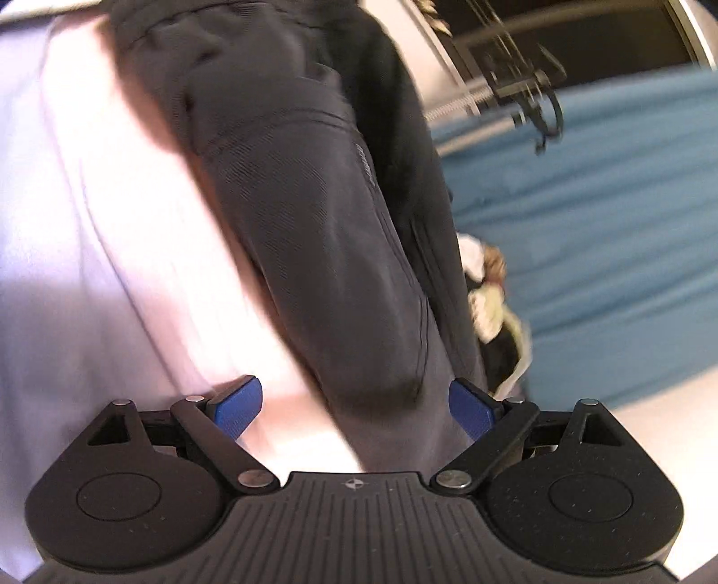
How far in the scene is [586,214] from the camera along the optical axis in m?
1.150

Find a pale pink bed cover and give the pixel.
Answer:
[112, 234]

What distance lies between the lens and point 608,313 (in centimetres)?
129.9

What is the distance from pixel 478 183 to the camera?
4.088 ft

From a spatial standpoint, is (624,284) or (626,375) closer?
(624,284)

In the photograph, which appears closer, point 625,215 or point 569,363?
point 625,215

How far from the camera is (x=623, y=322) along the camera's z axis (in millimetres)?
1284

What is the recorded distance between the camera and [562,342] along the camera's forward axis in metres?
1.461

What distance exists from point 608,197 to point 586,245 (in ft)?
0.789

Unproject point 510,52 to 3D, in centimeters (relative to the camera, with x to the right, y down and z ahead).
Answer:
(67.1, -107.3, 104.6)

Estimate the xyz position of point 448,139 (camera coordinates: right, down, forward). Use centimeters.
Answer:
(28.4, -49.1, 91.9)

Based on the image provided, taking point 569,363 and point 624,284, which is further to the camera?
point 569,363

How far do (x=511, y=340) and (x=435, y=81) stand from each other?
3.436 feet

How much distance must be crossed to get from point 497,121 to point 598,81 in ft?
2.582

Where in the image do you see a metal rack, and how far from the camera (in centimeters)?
(516, 77), 76.8 centimeters

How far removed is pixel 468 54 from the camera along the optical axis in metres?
1.104

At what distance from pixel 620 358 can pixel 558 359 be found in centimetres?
38.9

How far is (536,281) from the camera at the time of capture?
1.369 m

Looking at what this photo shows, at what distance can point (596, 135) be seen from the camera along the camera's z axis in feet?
3.167
